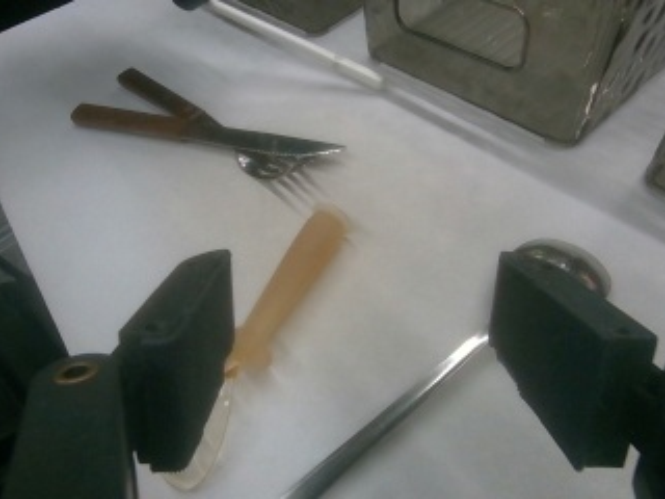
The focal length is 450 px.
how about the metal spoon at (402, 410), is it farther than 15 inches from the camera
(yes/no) no
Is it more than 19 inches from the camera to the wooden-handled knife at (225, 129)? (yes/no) no
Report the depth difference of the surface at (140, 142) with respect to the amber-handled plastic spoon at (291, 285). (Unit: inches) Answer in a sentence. Depth-wise, the surface at (140, 142) exceeds the amber-handled plastic spoon at (291, 285) by 3.8 inches.
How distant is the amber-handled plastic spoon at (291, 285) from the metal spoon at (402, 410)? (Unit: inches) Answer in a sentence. As the crow flies, the metal spoon at (402, 410) to the amber-handled plastic spoon at (291, 285) is 2.7 inches.
